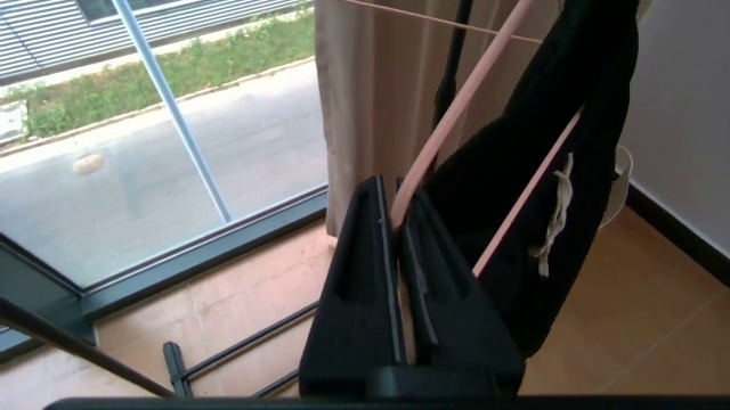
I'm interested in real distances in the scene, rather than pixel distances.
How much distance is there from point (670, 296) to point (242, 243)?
1.531 m

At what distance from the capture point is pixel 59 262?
116.2 centimetres

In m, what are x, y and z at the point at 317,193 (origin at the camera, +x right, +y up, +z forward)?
(-0.174, 0.050, 1.514)

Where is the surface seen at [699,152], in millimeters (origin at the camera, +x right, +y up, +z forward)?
(1148, 181, 1249)

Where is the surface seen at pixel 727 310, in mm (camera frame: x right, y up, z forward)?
(1243, -357, 1254)

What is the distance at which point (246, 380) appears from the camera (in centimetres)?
111.3

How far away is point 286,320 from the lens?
121.3 cm

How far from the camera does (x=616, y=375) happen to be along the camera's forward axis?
3.710 ft

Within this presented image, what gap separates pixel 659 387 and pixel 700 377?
5.47 inches

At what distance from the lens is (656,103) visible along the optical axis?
1306 mm

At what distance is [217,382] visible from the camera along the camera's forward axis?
1110 millimetres

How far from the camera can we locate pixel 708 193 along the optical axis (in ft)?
4.176

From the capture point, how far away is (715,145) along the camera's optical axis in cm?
120.1

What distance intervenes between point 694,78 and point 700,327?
0.814 metres

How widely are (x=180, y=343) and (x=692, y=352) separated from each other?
1623mm

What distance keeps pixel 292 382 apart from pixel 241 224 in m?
0.608

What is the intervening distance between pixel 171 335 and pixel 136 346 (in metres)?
0.107

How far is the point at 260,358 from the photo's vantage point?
115.7 centimetres
